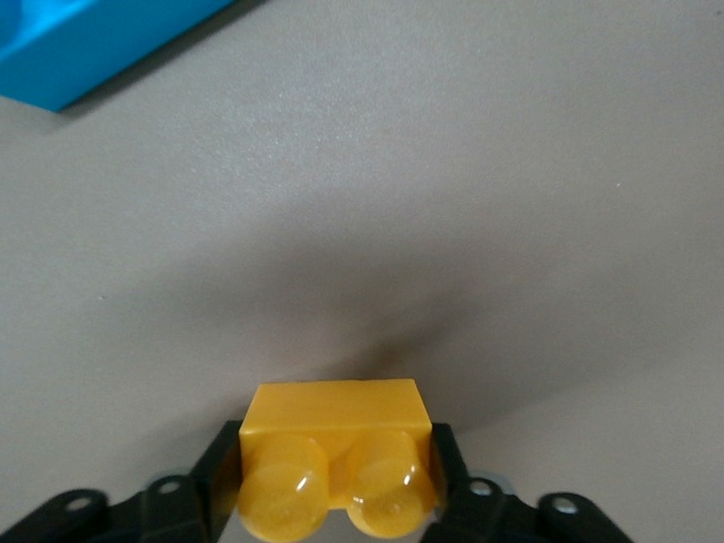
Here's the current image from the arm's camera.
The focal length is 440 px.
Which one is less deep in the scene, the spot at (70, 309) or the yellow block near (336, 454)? The yellow block near (336, 454)
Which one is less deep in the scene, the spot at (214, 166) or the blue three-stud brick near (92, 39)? The blue three-stud brick near (92, 39)
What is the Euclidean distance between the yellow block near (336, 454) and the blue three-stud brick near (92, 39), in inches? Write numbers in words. Six inches
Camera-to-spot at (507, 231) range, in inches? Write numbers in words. Seven inches
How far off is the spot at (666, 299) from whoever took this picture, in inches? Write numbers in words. Seven inches
